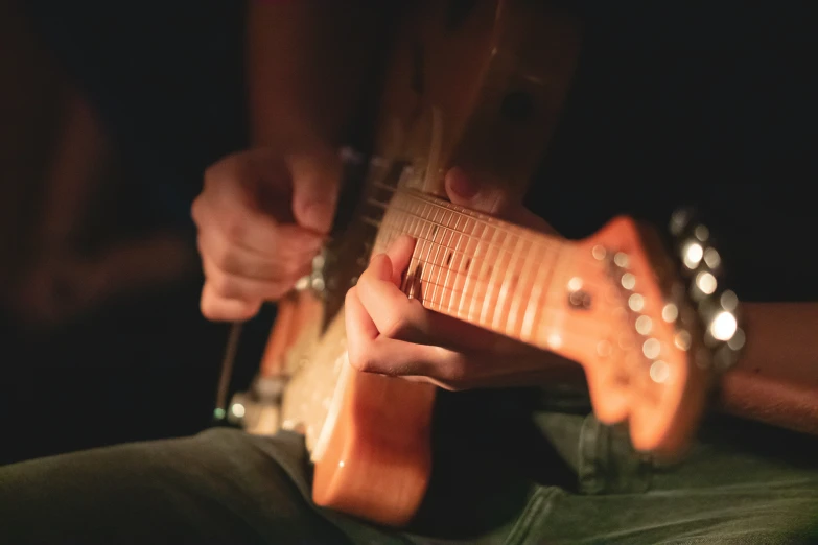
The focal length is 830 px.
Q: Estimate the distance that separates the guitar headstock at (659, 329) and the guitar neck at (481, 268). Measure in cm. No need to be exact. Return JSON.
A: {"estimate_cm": 14}
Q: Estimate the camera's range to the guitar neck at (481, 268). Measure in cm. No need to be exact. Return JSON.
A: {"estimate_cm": 55}
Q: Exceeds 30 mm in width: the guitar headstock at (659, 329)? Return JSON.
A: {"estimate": true}
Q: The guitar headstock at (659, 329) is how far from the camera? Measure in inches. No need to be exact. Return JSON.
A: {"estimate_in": 18}
